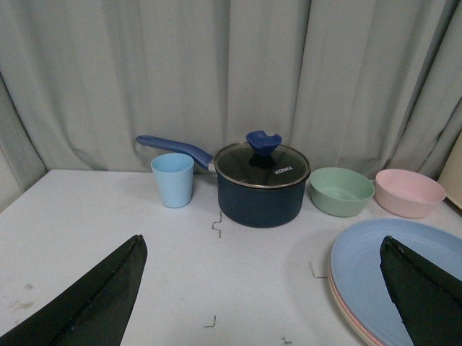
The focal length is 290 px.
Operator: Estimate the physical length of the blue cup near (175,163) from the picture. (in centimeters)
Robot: 10.5
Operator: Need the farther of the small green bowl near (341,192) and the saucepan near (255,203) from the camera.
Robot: small green bowl
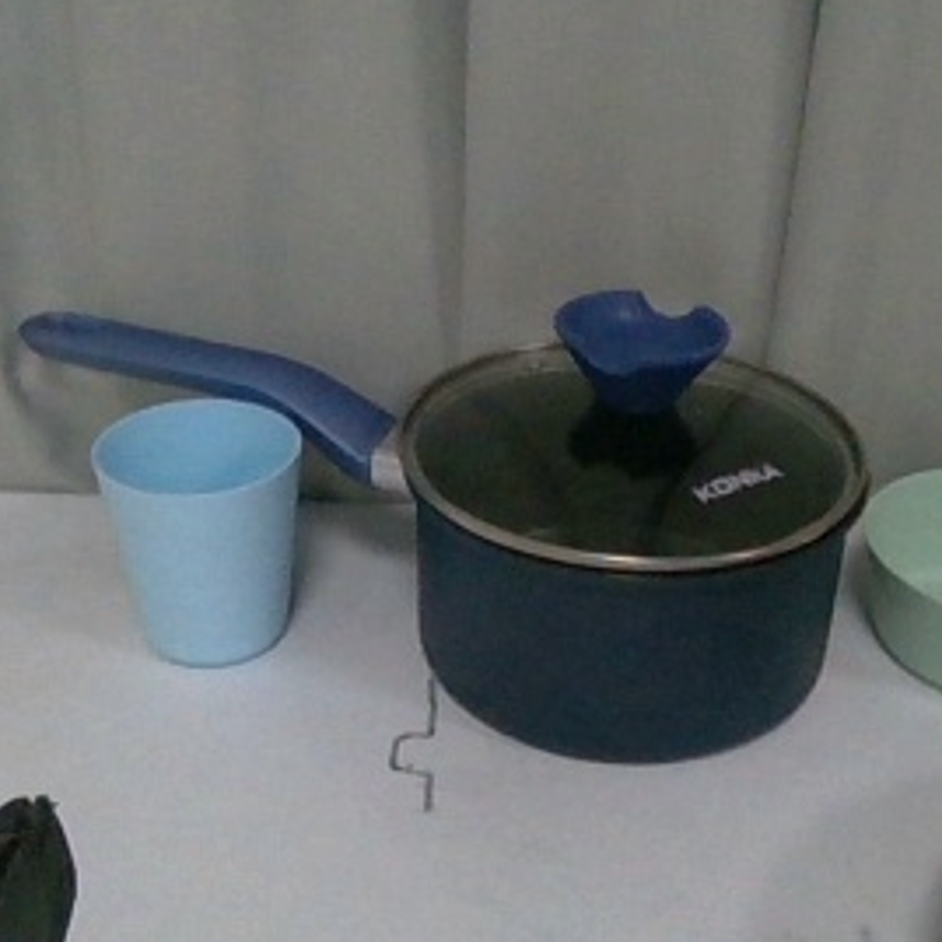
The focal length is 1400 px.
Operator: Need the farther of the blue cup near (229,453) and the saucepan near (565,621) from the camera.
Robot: blue cup
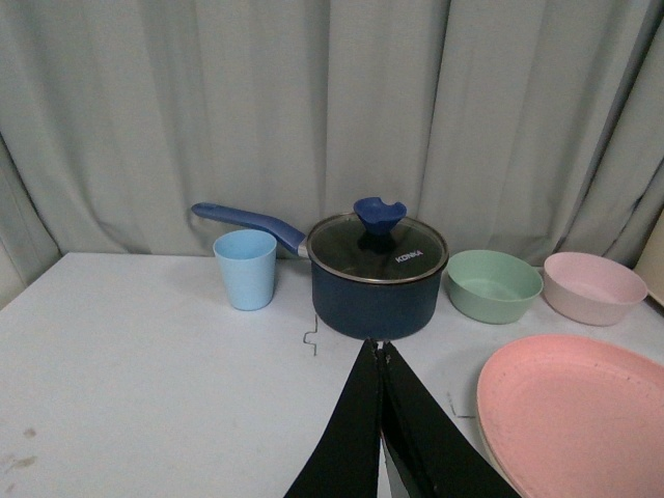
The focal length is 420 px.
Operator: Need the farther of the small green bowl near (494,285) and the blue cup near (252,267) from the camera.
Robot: small green bowl
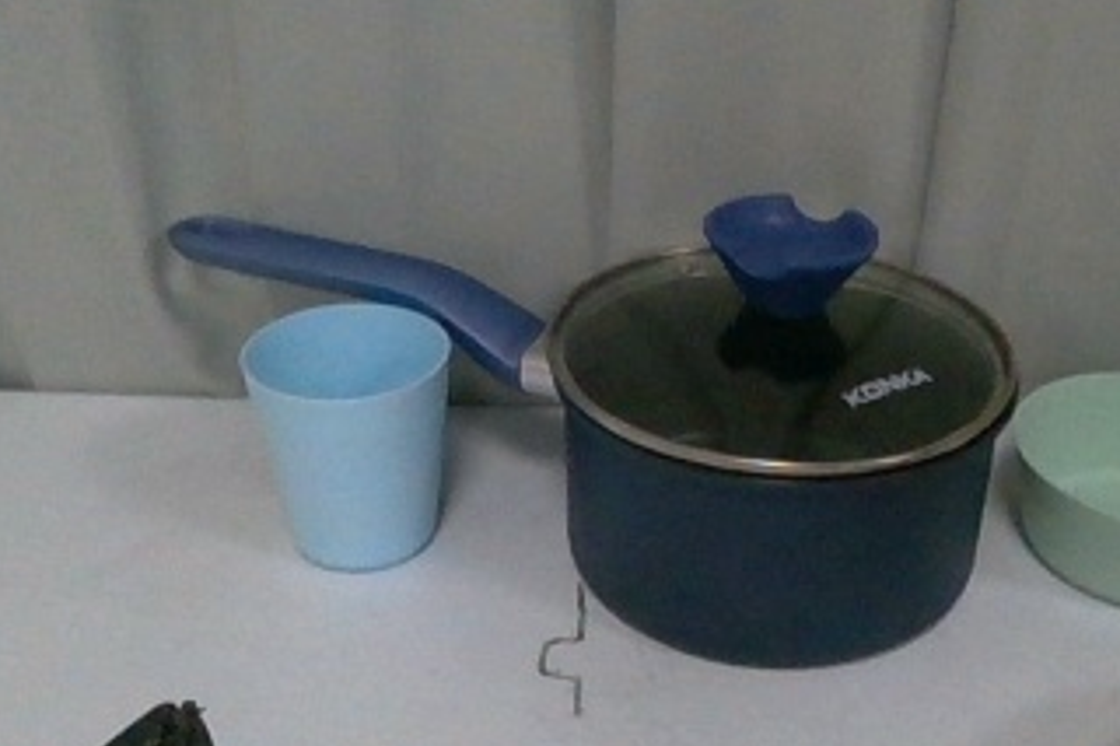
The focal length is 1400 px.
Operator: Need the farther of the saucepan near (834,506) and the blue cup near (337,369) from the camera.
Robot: blue cup
